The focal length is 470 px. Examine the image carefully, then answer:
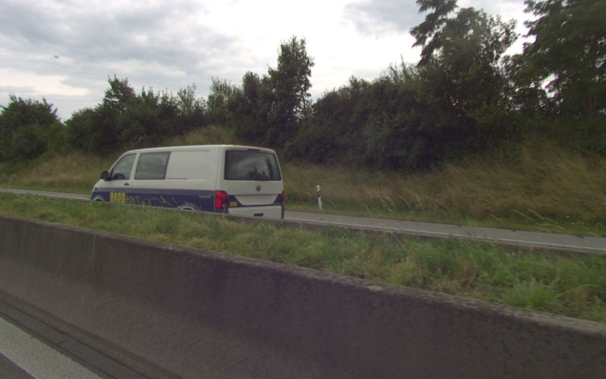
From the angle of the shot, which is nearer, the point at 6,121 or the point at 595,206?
the point at 595,206

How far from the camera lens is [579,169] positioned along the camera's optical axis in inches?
727

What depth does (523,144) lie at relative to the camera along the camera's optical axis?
70.5 ft

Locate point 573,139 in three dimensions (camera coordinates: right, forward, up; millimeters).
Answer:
(11556, 20600, 2121)

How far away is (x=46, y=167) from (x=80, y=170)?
32.0ft

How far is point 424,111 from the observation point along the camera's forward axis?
74.0ft

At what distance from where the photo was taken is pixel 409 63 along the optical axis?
26.2 m

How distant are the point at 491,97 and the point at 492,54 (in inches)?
108

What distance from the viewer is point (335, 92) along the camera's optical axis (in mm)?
28034

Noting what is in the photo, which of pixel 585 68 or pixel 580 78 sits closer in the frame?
pixel 585 68

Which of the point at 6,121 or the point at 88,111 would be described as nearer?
the point at 88,111

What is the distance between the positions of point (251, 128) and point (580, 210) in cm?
2118

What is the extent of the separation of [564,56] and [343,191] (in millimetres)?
17187

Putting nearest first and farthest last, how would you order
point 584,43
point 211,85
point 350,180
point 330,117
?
point 350,180, point 584,43, point 330,117, point 211,85

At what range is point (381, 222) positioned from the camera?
660cm

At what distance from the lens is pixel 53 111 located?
61.6 metres

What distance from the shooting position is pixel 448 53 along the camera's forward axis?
68.7ft

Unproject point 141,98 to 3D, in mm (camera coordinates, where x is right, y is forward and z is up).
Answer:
(-13624, 39182, 7466)

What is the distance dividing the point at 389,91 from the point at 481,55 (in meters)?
4.89

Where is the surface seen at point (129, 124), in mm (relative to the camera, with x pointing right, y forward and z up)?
(-14543, 38972, 5294)

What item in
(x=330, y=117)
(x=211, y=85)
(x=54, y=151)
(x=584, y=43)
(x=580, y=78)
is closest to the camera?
(x=584, y=43)

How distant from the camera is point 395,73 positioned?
25231 millimetres

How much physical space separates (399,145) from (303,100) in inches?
380
